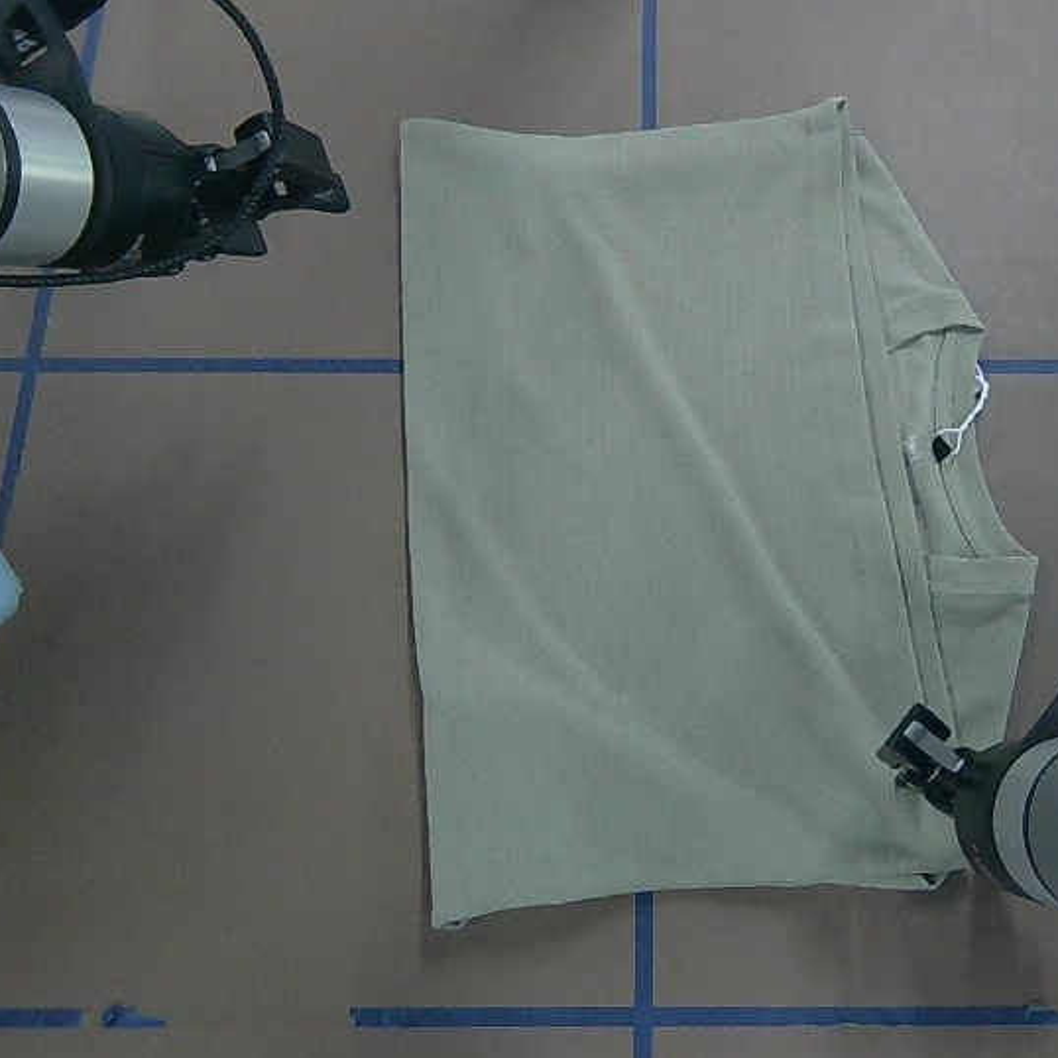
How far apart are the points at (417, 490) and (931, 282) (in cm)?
36.3
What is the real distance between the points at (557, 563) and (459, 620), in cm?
6.9
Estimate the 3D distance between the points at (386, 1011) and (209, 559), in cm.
29.5
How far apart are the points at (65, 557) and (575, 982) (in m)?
0.41
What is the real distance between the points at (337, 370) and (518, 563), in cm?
18.5
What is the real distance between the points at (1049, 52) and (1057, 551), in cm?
38.2
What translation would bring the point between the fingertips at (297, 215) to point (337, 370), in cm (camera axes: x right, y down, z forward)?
-1.0, 7.2, 12.6
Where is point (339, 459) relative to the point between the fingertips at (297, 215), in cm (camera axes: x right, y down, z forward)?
-0.3, 13.1, 10.5
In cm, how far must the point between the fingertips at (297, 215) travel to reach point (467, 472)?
18.4
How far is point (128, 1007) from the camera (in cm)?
75.7
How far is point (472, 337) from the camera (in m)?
0.89
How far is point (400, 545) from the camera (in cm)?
85.6
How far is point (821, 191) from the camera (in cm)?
93.4
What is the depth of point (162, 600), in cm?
83.5
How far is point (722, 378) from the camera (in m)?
0.89
